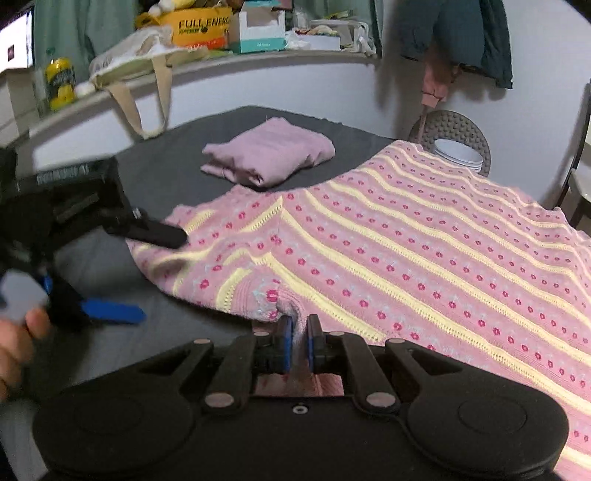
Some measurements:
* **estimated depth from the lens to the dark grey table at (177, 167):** 0.401 m.
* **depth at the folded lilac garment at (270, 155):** 0.333 m.
